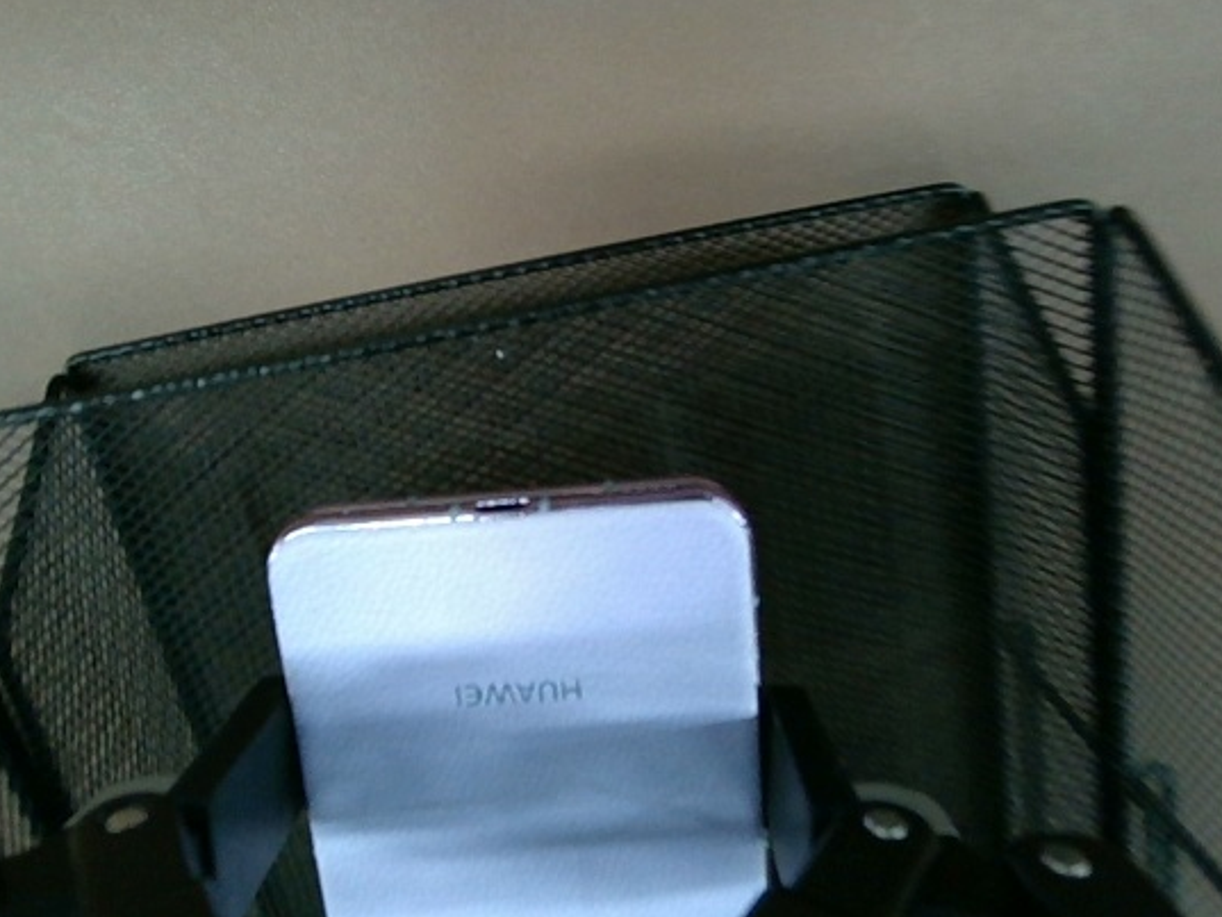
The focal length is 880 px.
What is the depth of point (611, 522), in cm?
13.8
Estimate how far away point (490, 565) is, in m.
0.139
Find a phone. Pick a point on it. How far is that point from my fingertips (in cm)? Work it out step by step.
Where the fingertips would meet: at (541, 715), depth ≈ 16.4 cm
Phone: at (519, 670), depth ≈ 14.2 cm
Forward = object depth − fingertip depth = 14.2 − 16.4 = -2.2 cm
Right of the fingertips ≈ -0.2 cm
Down from the fingertips ≈ -1.5 cm
Straight-line distance = √(forward² + right² + down²) = √((-2.2)² + (-0.2)² + (-1.5)²) = 2.7 cm
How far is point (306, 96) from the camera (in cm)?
22.0
